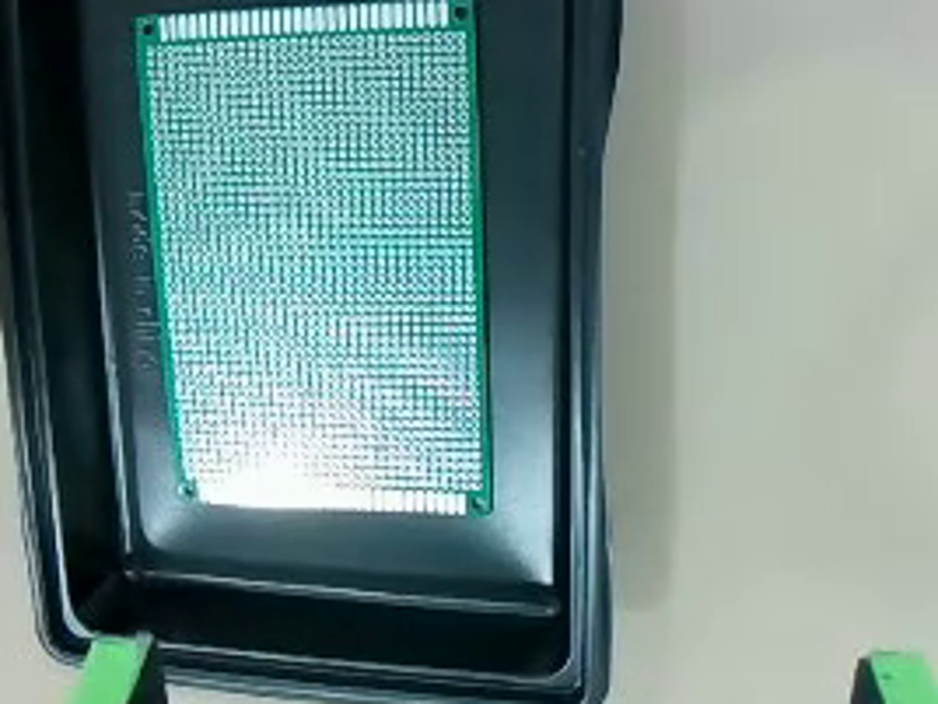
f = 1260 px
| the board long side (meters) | 0.120 |
